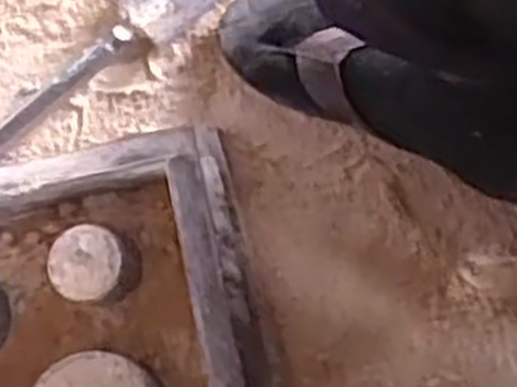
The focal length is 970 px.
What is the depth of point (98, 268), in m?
0.569
